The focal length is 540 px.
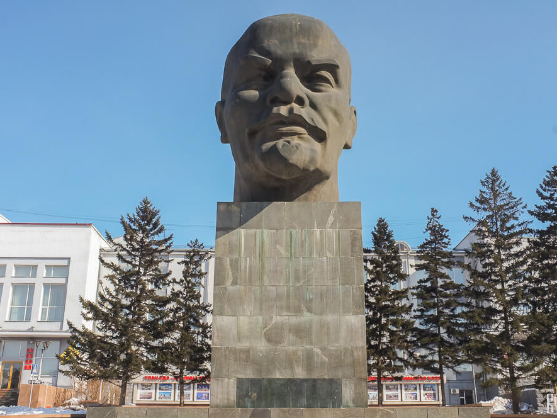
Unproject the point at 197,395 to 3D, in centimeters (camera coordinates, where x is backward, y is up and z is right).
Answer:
(-3766, -1293, -562)

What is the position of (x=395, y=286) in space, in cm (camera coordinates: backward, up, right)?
(-4459, -637, 967)

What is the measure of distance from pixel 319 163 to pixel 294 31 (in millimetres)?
2117

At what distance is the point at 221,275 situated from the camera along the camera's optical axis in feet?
25.9

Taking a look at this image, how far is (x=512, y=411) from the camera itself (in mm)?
26481

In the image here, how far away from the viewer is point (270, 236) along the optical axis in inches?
319

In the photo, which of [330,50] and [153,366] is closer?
[330,50]

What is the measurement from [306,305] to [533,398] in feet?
88.5

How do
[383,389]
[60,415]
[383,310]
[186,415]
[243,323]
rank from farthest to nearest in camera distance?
[383,389] > [383,310] > [60,415] > [243,323] > [186,415]

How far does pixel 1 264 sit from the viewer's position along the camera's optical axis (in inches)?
1640

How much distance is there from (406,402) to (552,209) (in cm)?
1701

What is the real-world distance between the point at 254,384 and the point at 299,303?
4.19 feet

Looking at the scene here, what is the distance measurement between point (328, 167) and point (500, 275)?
20638mm

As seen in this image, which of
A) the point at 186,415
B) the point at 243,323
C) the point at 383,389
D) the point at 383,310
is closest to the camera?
the point at 186,415

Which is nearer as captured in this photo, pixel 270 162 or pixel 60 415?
pixel 270 162

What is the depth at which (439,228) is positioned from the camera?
96.9 ft

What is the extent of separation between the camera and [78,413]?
23335 mm

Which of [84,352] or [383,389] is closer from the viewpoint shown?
[84,352]

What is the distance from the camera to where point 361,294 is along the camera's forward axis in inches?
307

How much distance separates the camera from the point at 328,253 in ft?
26.2

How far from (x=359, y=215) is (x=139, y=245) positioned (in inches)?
933

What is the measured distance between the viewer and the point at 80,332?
28004mm

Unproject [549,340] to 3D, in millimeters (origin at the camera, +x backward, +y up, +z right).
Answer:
(-24312, -5936, 12270)
